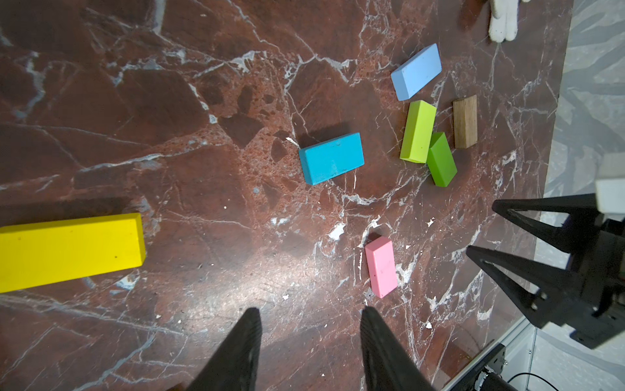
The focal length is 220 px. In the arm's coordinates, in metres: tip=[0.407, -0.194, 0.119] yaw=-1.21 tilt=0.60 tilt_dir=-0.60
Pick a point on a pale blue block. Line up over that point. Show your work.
Pale blue block: pixel (420, 69)
Where the gripper would land: (251, 241)
Gap right in the picture ≈ 0.177 m
Gap up in the picture ≈ 0.151 m
Picture right, in the arm's axes = (cos(yaw), sin(yaw)) = (cos(-1.21), sin(-1.21)) = (0.353, -0.936)
Picture up, in the arm's axes = (-sin(yaw), cos(yaw)) = (0.936, 0.353)
Move = gap right * picture right + gap up * picture up = 0.177 * (0.353, -0.936) + 0.151 * (0.936, 0.353) = (0.204, -0.112) m
Goal = tip + move = (0.407, -0.194) + (0.204, -0.112) = (0.611, -0.306) m
Length of the move = sqrt(0.204^2 + (-0.112)^2) = 0.233 m
Already lined up (within 0.02 m)? 0.233 >= 0.02, so no
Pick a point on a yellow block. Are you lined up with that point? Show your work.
Yellow block: pixel (53, 251)
Where the gripper would land: (251, 241)
Gap right in the picture ≈ -0.110 m
Gap up in the picture ≈ 0.018 m, after correcting for the viewing angle (in raw pixels, the point is below the landing spot)
Picture right, in the arm's axes = (cos(yaw), sin(yaw)) = (cos(-1.21), sin(-1.21)) = (0.353, -0.936)
Picture up, in the arm's axes = (-sin(yaw), cos(yaw)) = (0.936, 0.353)
Move = gap right * picture right + gap up * picture up = -0.110 * (0.353, -0.936) + 0.018 * (0.936, 0.353) = (-0.022, 0.109) m
Goal = tip + move = (0.407, -0.194) + (-0.022, 0.109) = (0.385, -0.085) m
Length of the move = sqrt((-0.022)^2 + 0.109^2) = 0.111 m
Lined up (within 0.02 m)? 0.111 >= 0.02, so no
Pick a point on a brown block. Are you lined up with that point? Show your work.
Brown block: pixel (465, 106)
Where the gripper would land: (251, 241)
Gap right in the picture ≈ 0.271 m
Gap up in the picture ≈ 0.127 m
Picture right, in the arm's axes = (cos(yaw), sin(yaw)) = (cos(-1.21), sin(-1.21)) = (0.353, -0.936)
Picture up, in the arm's axes = (-sin(yaw), cos(yaw)) = (0.936, 0.353)
Move = gap right * picture right + gap up * picture up = 0.271 * (0.353, -0.936) + 0.127 * (0.936, 0.353) = (0.215, -0.209) m
Goal = tip + move = (0.407, -0.194) + (0.215, -0.209) = (0.622, -0.403) m
Length of the move = sqrt(0.215^2 + (-0.209)^2) = 0.300 m
Lined up (within 0.02 m)? 0.300 >= 0.02, so no
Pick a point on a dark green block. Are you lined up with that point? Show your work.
Dark green block: pixel (441, 165)
Where the gripper would land: (251, 241)
Gap right in the picture ≈ 0.234 m
Gap up in the picture ≈ 0.058 m
Picture right, in the arm's axes = (cos(yaw), sin(yaw)) = (cos(-1.21), sin(-1.21)) = (0.353, -0.936)
Picture up, in the arm's axes = (-sin(yaw), cos(yaw)) = (0.936, 0.353)
Move = gap right * picture right + gap up * picture up = 0.234 * (0.353, -0.936) + 0.058 * (0.936, 0.353) = (0.137, -0.199) m
Goal = tip + move = (0.407, -0.194) + (0.137, -0.199) = (0.544, -0.393) m
Length of the move = sqrt(0.137^2 + (-0.199)^2) = 0.242 m
Lined up (within 0.02 m)? 0.242 >= 0.02, so no
